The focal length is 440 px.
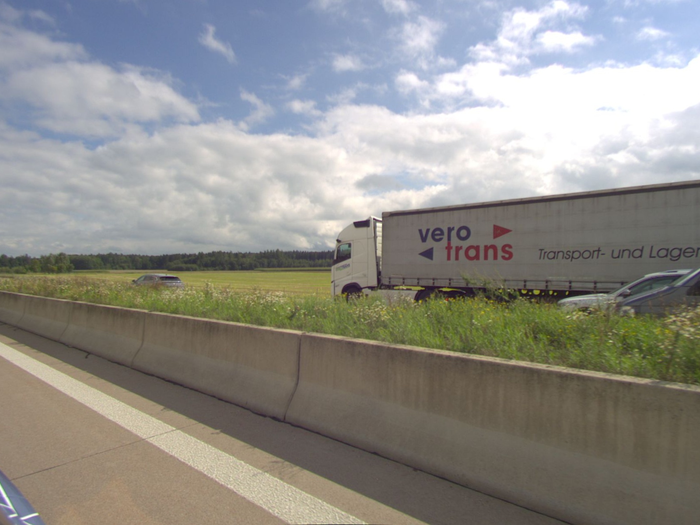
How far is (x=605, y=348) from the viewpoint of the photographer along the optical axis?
3328 mm

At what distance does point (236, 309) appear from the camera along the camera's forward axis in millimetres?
7002

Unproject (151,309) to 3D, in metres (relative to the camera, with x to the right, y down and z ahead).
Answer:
(-3.42, 0.78, 7.47)

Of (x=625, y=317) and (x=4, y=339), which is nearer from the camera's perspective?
(x=625, y=317)

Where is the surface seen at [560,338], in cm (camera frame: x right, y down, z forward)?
(160, 56, 334)

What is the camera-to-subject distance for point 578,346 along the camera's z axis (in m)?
3.74

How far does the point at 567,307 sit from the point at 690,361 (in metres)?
1.34

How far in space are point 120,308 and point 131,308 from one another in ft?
0.93

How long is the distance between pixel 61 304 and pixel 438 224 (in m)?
11.9

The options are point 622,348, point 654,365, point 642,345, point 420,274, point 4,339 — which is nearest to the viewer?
point 654,365

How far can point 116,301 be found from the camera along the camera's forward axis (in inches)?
316

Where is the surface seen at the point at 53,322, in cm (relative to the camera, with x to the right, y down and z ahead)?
(-642, 126, 933)

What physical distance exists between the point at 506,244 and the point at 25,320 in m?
13.9

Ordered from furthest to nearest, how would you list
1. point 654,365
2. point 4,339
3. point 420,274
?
point 420,274
point 4,339
point 654,365

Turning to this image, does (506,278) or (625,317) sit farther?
(506,278)

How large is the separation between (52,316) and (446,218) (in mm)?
12244

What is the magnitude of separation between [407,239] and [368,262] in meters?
2.14

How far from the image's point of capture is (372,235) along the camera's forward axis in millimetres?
18193

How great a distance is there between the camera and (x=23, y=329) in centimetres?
1034

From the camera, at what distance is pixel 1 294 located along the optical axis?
12.9 meters

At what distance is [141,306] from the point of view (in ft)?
23.6

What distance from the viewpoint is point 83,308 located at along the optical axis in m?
8.24

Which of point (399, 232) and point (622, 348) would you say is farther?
point (399, 232)
